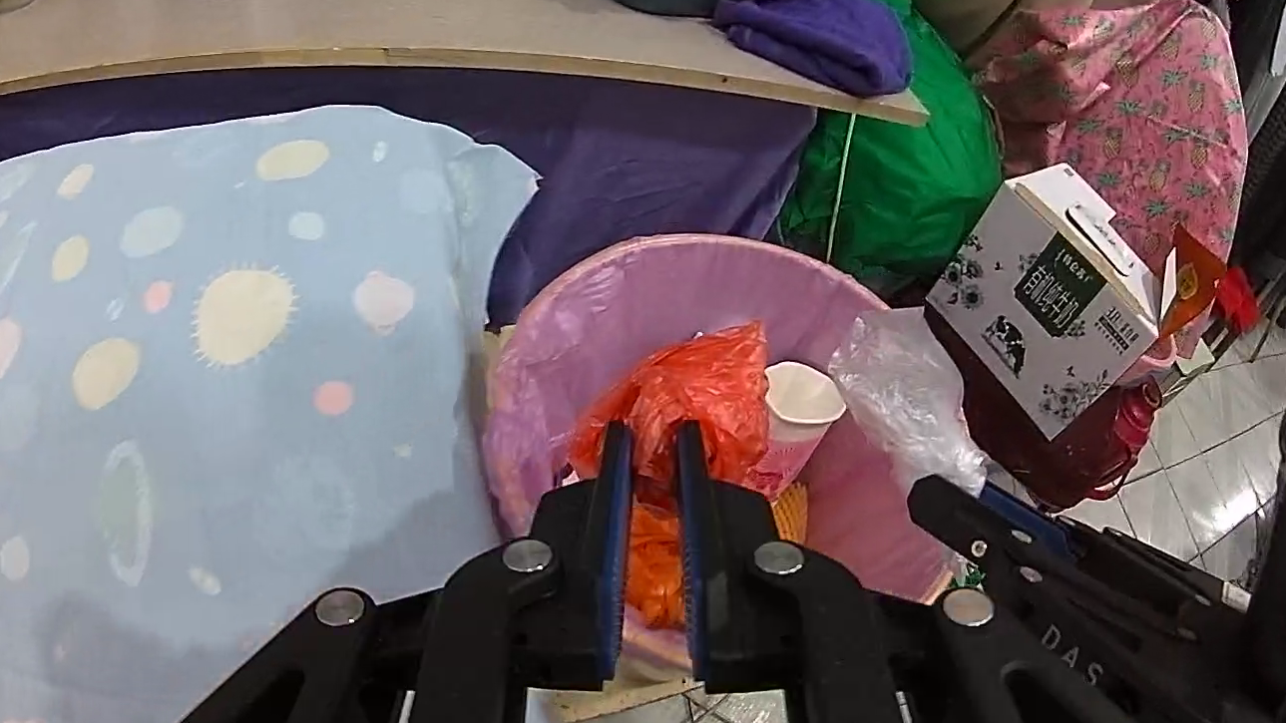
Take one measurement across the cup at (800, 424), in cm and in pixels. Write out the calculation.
Physical size ≈ 7.1 cm
Opposite edges: (793, 479), (809, 366)
Size in the image = √((809 - 793)² + (479 - 366)²) = 114 px
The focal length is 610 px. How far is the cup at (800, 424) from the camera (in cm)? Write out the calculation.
Depth = focal length × physical size / size in the image = 610 × 7.1 / 114 = 38.0 cm
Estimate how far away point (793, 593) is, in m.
0.067
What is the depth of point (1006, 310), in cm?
68.9
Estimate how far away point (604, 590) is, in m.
0.072
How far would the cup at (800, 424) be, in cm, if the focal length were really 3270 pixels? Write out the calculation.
Depth = focal length × physical size / size in the image = 3270 × 7.1 / 114 = 203.7 cm
